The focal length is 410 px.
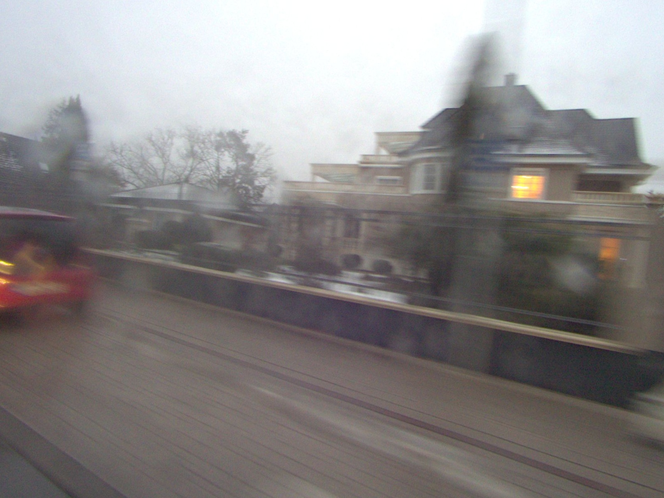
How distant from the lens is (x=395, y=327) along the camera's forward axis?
6.09 meters

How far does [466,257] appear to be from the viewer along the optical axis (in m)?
5.92

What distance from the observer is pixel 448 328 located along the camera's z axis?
571 cm

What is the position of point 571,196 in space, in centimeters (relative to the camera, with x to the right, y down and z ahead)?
(1370, -290, 2371)

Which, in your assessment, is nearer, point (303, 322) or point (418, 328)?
point (418, 328)

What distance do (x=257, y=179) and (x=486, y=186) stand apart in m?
60.7

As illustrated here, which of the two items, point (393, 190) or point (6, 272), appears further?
point (393, 190)

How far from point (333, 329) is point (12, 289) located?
4.31 metres

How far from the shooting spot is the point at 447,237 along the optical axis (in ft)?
22.5

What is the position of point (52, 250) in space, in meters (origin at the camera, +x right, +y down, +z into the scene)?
(-3.63, 0.02, 5.26)

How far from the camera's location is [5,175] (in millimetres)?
32777

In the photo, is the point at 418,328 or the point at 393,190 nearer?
the point at 418,328

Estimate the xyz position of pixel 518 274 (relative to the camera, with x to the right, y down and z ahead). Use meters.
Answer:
(3.91, 0.51, 8.65)

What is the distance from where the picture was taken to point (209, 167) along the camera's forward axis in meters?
63.4

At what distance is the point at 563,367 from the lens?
4.97m

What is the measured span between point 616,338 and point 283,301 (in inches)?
192

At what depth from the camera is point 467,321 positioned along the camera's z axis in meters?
5.51

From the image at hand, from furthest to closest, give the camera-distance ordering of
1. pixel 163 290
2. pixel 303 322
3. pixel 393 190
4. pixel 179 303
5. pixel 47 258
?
1. pixel 393 190
2. pixel 163 290
3. pixel 179 303
4. pixel 303 322
5. pixel 47 258

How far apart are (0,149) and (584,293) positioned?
144ft

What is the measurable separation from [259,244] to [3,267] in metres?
3.87

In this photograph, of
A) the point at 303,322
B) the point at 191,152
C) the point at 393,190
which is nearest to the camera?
the point at 303,322

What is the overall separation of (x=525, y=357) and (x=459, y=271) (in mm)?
1882

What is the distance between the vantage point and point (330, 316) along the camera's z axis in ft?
22.0
